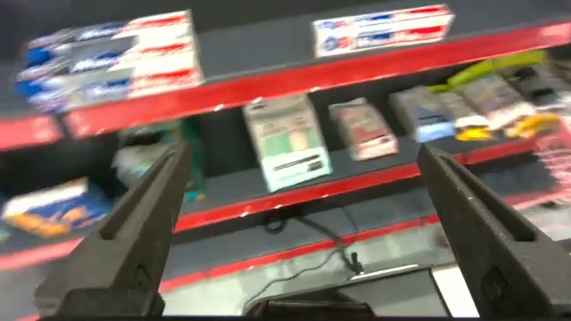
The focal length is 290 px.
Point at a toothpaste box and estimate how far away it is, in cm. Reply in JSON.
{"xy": [413, 26], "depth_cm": 42.4}
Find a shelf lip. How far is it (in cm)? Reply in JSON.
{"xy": [212, 97], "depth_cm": 43.6}
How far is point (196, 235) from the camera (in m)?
1.070
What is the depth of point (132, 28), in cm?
42.0
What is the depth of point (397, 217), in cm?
115.2
